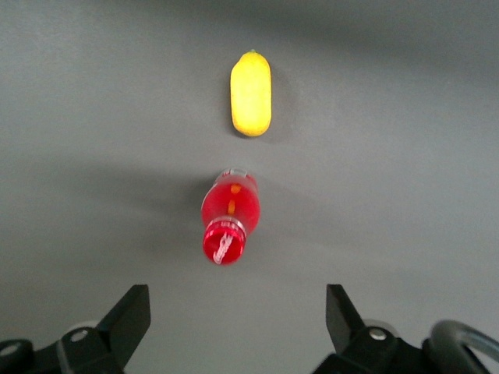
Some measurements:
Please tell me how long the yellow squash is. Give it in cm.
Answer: about 8.3 centimetres
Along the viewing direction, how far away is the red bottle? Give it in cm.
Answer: about 21.7 centimetres
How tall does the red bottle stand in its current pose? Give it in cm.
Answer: about 17.5 centimetres
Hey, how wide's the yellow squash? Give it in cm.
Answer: about 3.8 centimetres
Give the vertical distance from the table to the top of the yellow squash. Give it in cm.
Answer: about 5.1 centimetres
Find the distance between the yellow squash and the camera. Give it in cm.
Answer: about 28.4 centimetres
